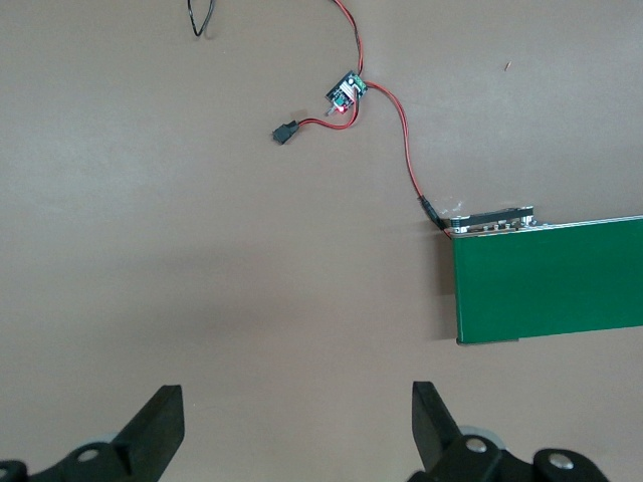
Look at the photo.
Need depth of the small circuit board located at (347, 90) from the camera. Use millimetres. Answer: The camera is 535 mm from the small circuit board located at (347, 90).
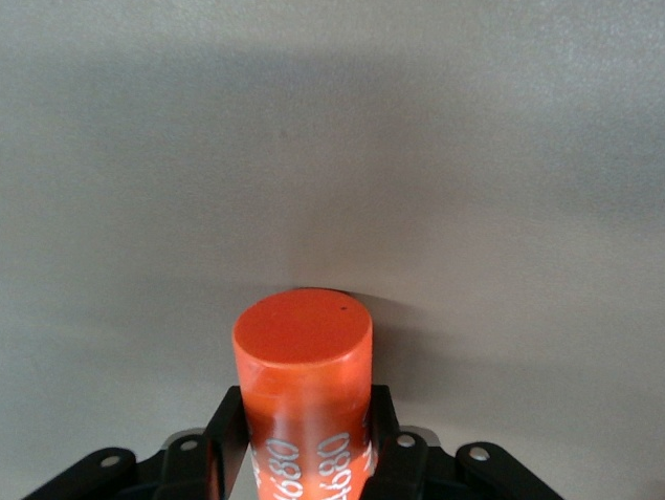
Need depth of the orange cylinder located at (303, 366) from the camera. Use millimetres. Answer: The camera is 113 mm from the orange cylinder located at (303, 366).
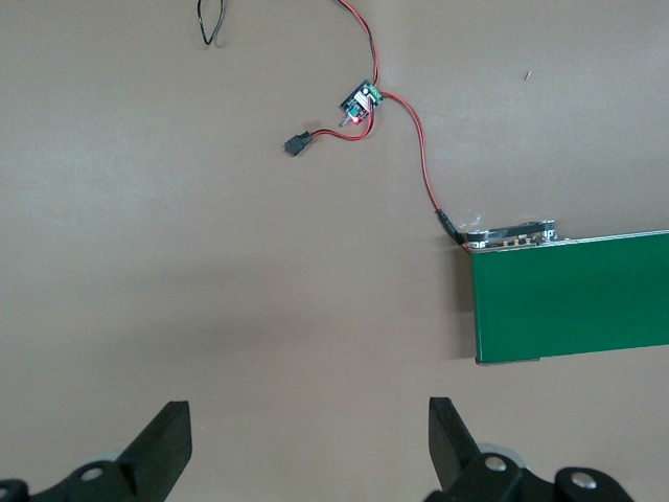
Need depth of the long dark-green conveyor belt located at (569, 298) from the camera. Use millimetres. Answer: The camera is 516 mm from the long dark-green conveyor belt located at (569, 298).
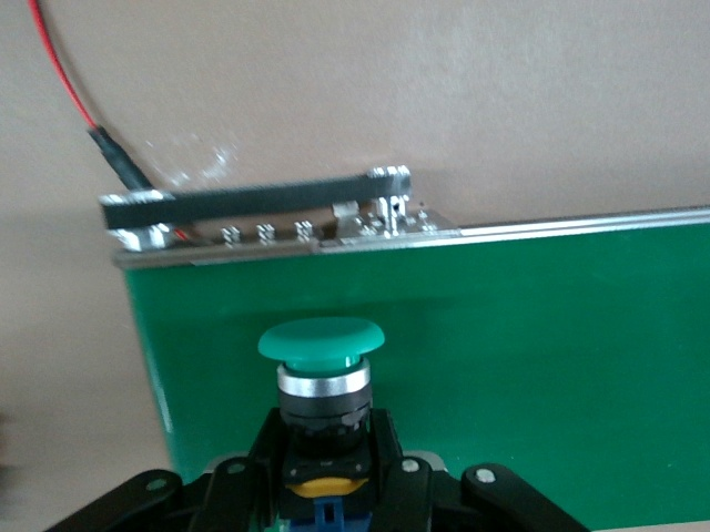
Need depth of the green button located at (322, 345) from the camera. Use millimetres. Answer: The camera is 129 mm from the green button located at (322, 345).
